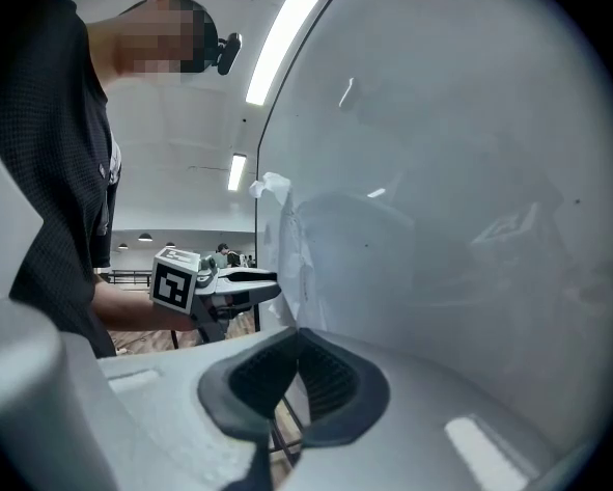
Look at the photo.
How far does the camera sit from pixel (199, 309)? [m] Answer in a sentence.
The z-distance from the camera to pixel (199, 309) is 0.172 meters.
quick q: pixel (217, 321) under 0.1 meters from the cam?
nope
How far is pixel (190, 326) from pixel (199, 309)? [m] Answer in a sentence.
From pixel (190, 326) to pixel (199, 309) it is 0.043 meters.
